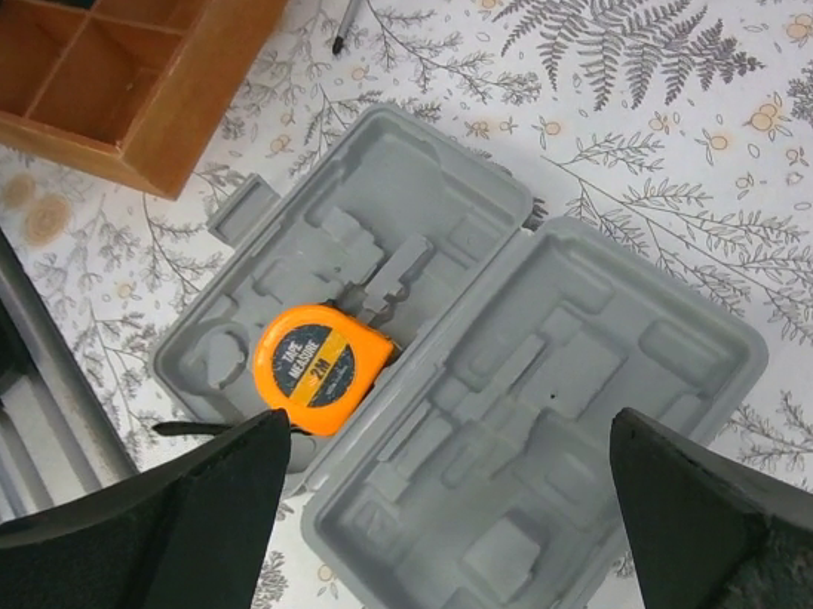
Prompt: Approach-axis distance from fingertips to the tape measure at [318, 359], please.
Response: About 9.4 centimeters.

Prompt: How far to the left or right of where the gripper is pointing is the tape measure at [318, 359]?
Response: 6.3 centimeters to the left to line up with the tape measure at [318, 359].

